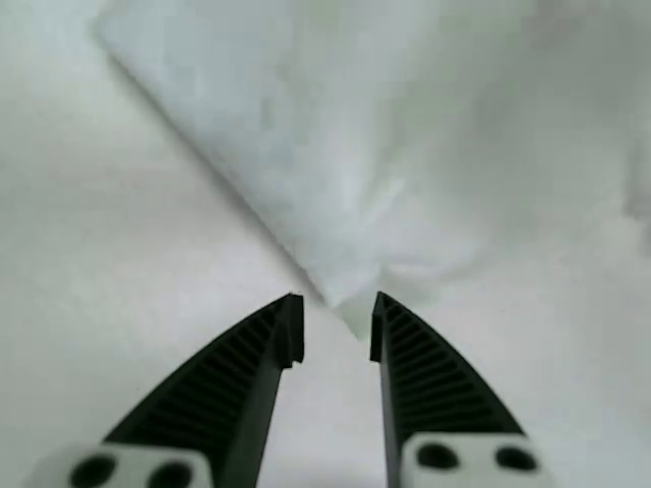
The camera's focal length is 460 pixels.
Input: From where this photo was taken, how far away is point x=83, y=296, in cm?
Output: 19.4 centimeters.
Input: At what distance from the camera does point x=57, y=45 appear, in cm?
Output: 15.8 centimeters.
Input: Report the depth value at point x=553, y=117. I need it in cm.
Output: 16.5 centimeters.
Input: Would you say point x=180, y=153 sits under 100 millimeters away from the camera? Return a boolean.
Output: False
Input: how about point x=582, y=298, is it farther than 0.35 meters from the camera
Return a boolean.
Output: False
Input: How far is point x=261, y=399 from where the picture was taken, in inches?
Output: 3.9 inches.
